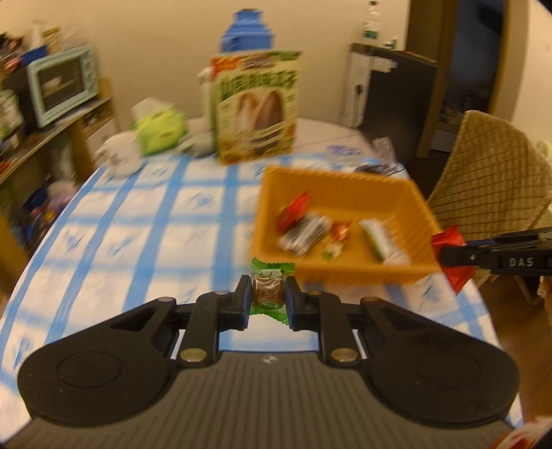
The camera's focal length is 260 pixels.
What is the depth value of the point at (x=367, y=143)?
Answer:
70.3 cm
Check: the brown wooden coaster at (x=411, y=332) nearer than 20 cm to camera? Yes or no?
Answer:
I'd need a view that shows the brown wooden coaster, and this one doesn't.
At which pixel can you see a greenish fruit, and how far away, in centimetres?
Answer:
I'd need a view that shows the greenish fruit, and this one doesn't.
